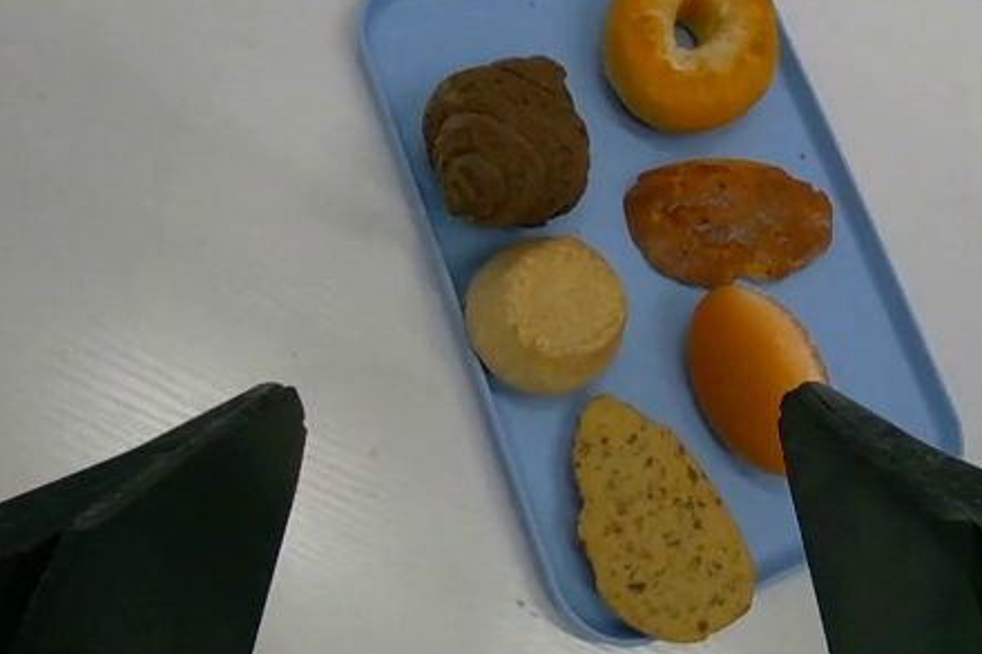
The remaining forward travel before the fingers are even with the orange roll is 0.122m.
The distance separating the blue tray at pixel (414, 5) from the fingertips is 0.305m.
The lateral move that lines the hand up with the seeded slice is 0.039m right.
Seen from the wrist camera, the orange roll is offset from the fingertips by 0.079m right.
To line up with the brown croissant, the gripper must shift left.
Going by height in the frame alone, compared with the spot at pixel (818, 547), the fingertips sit higher.
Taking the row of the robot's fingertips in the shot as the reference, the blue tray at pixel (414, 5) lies above it.
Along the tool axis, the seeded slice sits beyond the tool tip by 0.068m.
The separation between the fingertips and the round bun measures 0.186m.
